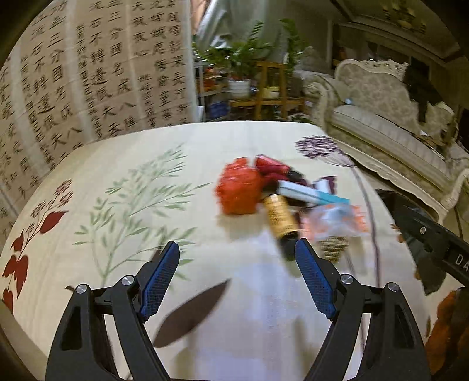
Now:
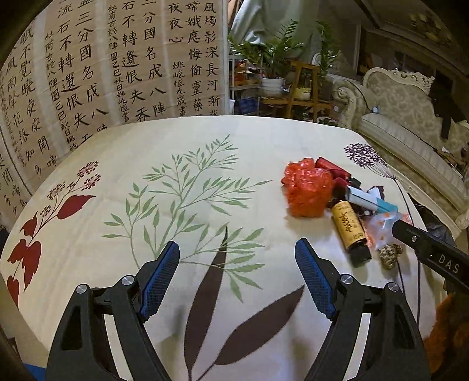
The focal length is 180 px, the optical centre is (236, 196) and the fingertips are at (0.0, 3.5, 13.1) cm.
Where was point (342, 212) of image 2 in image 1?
[270, 206]
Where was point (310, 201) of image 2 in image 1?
[236, 198]
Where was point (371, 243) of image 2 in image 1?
[311, 236]
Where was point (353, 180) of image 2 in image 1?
[293, 173]
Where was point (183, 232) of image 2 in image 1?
[130, 235]
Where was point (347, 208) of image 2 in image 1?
[277, 202]
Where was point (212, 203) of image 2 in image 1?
[156, 209]
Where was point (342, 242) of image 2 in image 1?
[276, 236]
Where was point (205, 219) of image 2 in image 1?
[149, 223]
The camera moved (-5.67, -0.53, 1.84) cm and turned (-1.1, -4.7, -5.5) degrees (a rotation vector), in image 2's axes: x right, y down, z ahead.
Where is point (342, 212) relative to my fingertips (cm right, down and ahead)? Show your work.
Same point in image 1: (270, 206)
Lens distortion: too large to triangulate
Depth by eye ≈ 16.0 cm
Right of the camera ≈ 10.7 cm
Down from the camera ≈ 1.6 cm
From the fingertips = (right, down, depth) − fingertips = (10.7, 1.6, 16.0) − (0.0, 3.5, 13.1) = (10.7, -1.9, 2.9) cm
If I closed now, would that point be between the fingertips? no
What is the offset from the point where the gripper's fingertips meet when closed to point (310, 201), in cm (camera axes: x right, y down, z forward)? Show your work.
Same point in image 1: (236, 198)
Lens distortion: too large to triangulate
Depth by eye ≈ 16.3 cm
Right of the camera ≈ 7.1 cm
Down from the camera ≈ 0.4 cm
From the fingertips = (right, down, depth) − fingertips = (7.1, 0.4, 16.3) − (0.0, 3.5, 13.1) = (7.1, -3.1, 3.2) cm
If I closed now, would that point be between the fingertips? no
